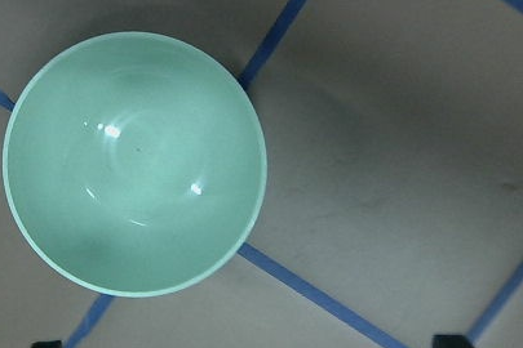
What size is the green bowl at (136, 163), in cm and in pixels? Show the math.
Real size: about 14.9 cm
Edges: (134, 32), (134, 297)
Size in pixels = 297 - 32 = 265 px
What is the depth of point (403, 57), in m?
0.379
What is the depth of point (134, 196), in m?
0.385
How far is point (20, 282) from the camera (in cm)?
42.2
